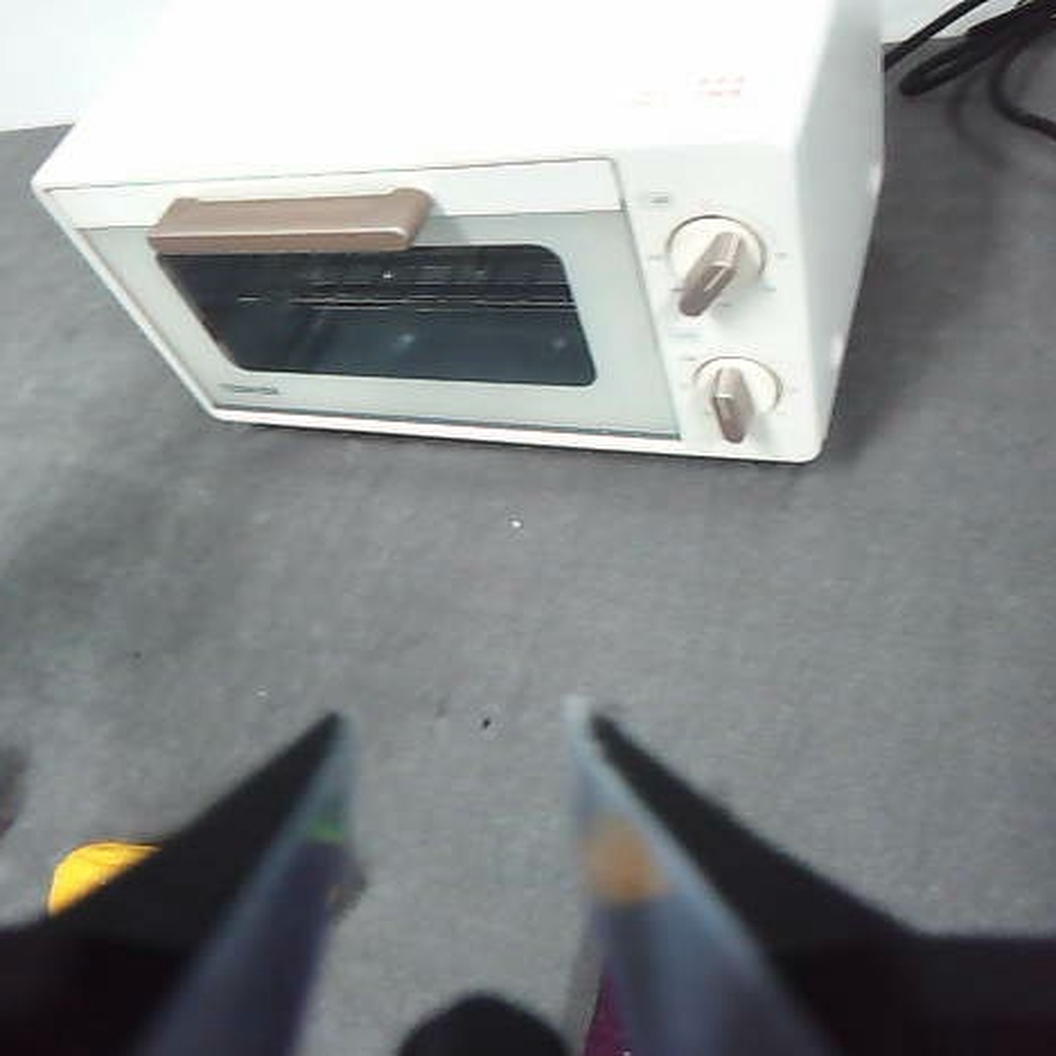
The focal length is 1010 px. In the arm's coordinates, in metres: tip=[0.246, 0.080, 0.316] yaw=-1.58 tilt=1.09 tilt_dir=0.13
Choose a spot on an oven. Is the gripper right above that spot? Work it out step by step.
Oven: pixel (474, 251)
Going straight down, the gripper lands: below the picture
Error right in the picture ≈ -0.033 m
Error up in the picture ≈ 0.310 m
Picture right, in the arm's axes = (cos(yaw), sin(yaw)) = (cos(-1.58), sin(-1.58)) = (-0.009, -1.000)
Picture up, in the arm's axes = (-sin(yaw), cos(yaw)) = (1.000, -0.009)
Move = error right · picture right + error up · picture up = -0.033 · (-0.009, -1.000) + 0.310 · (1.000, -0.009) = (0.310, 0.030) m
Goal = tip + move = (0.246, 0.080) + (0.310, 0.030) = (0.556, 0.110) m
Distance to move = √(0.310² + 0.030²) = 0.311 m
Lined up (within 0.02 m)? 0.311 ≥ 0.02, so no
